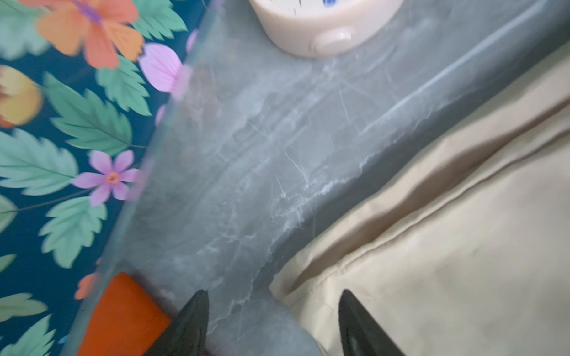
How far is pixel [51, 346] from me, looking through this camera?
I'd say 22.6 cm.

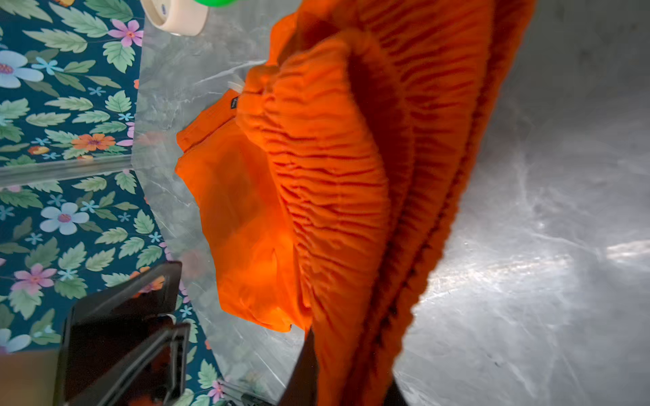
How far is pixel [271, 339] from me, looking through this camera?
I'd say 40.1 cm.

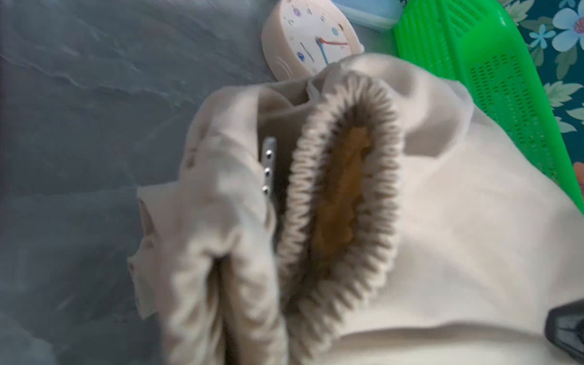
How far is pixel [92, 182] from me, looking through this camera?
I'd say 21.6 cm.

